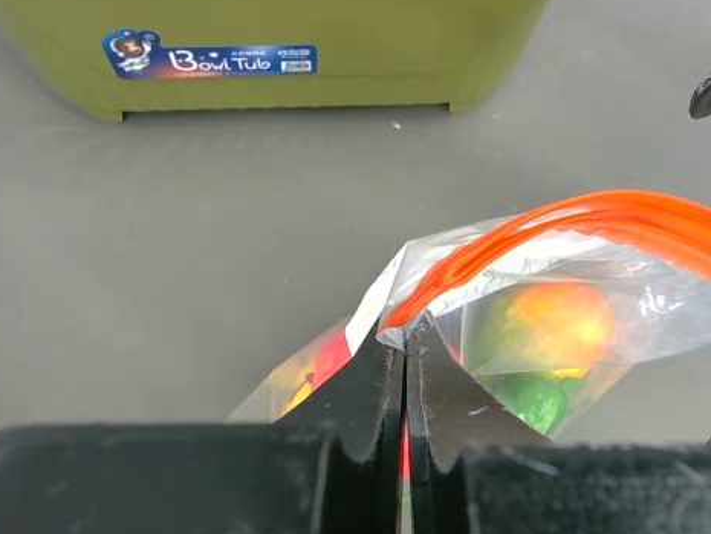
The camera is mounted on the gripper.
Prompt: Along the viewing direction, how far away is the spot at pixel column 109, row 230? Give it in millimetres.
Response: 400 mm

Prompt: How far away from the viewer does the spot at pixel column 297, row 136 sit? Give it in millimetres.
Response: 434 mm

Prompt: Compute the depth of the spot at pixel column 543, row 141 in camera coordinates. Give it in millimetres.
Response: 444 mm

